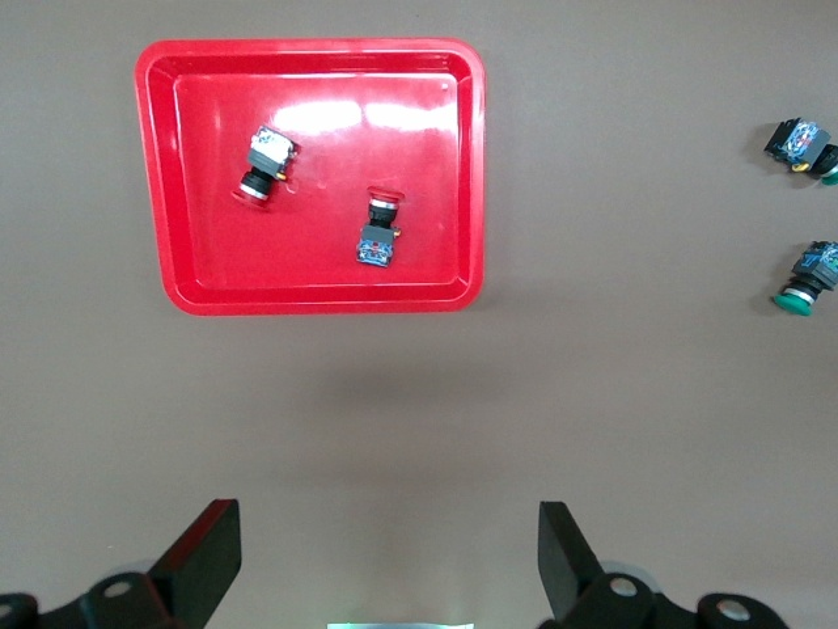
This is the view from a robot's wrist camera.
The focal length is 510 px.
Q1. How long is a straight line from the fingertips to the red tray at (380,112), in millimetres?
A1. Around 445mm.

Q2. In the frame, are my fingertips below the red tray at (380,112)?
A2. Yes.

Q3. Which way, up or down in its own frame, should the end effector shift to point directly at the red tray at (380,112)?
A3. Up.

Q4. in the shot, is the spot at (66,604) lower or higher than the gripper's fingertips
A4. Lower.

